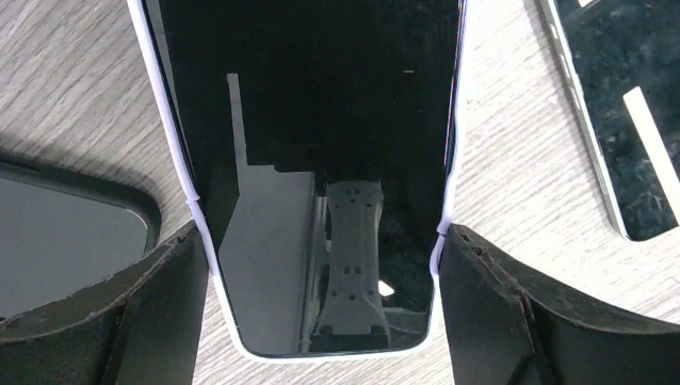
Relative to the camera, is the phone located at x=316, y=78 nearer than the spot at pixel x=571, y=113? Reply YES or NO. YES
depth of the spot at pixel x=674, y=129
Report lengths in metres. 0.178 metres
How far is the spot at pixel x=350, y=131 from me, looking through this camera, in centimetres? 11.5 centimetres
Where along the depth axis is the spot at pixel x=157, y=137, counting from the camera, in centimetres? 16.8 centimetres
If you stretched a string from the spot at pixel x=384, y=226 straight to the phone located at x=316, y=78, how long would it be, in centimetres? 4.8 centimetres
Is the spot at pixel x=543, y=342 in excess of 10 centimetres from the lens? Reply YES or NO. NO
